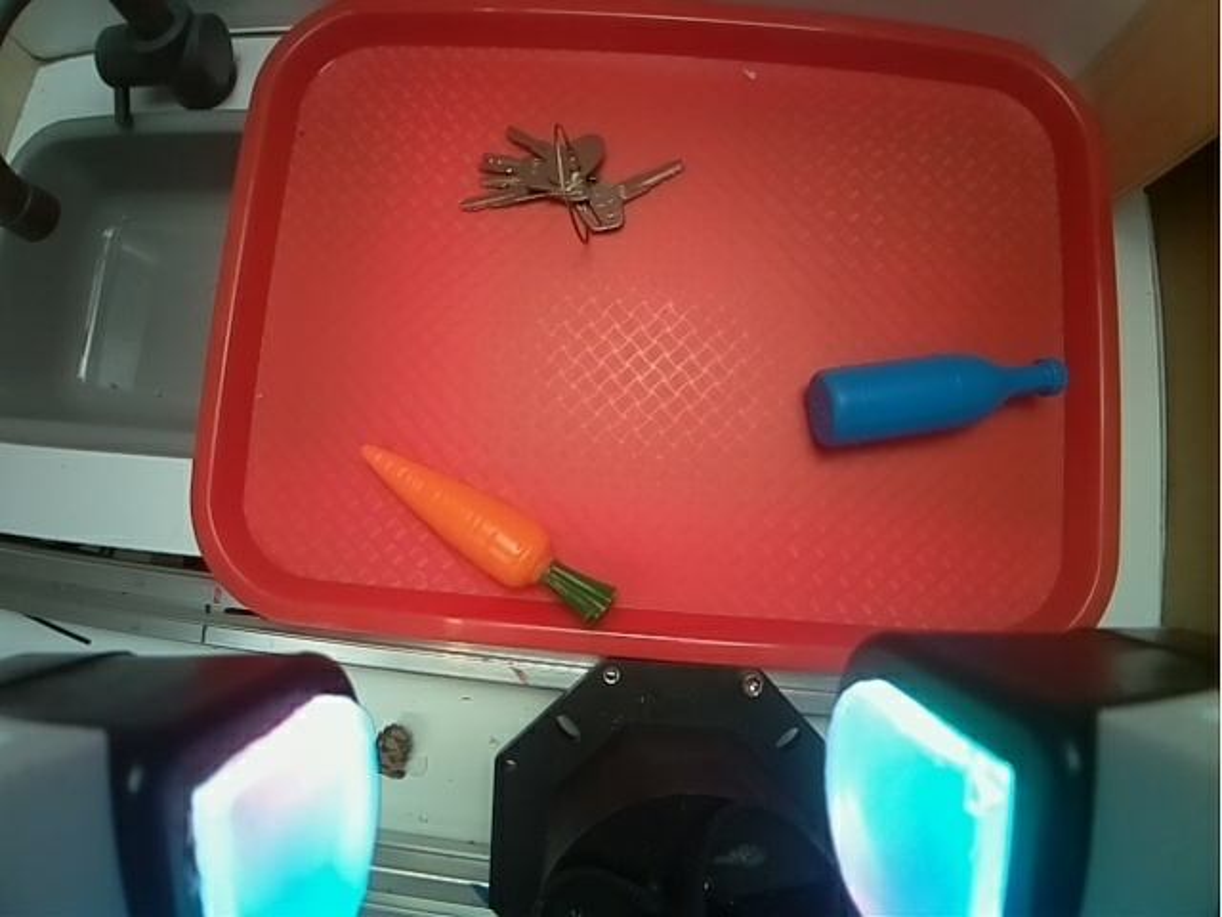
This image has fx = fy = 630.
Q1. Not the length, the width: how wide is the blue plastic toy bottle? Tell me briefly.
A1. Approximately 0.033 meters.

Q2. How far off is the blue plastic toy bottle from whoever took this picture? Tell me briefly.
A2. 0.257 meters or so.

